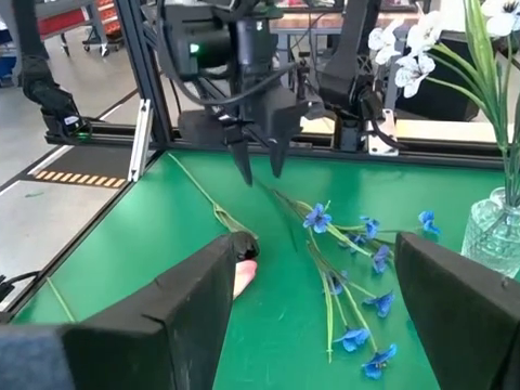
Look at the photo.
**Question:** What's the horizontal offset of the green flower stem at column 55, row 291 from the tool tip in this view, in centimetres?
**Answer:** 28.2 centimetres left

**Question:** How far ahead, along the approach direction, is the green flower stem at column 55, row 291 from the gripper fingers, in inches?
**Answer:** 10.3 inches

